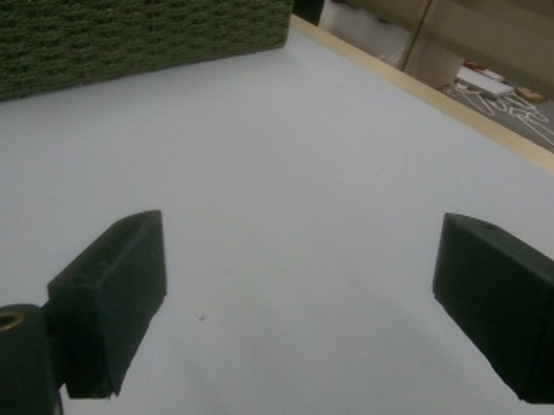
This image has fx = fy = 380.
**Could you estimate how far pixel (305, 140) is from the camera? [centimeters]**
~34.5 centimeters

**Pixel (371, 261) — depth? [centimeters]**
~25.6 centimeters

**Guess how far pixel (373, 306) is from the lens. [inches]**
~9.1 inches

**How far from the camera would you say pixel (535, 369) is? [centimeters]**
~7.1 centimeters

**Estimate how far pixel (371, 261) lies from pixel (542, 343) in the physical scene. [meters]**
~0.187 meters

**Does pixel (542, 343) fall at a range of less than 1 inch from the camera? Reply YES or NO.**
NO

